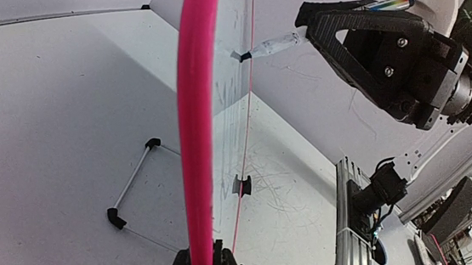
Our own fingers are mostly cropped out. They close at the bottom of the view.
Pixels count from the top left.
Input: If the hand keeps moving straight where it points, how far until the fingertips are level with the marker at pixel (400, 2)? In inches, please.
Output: 4 in along the approach axis.
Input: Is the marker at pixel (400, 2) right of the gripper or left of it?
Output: I'm going with right.
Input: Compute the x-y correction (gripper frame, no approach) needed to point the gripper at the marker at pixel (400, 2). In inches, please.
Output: Go 5 in to the right and 3 in up.
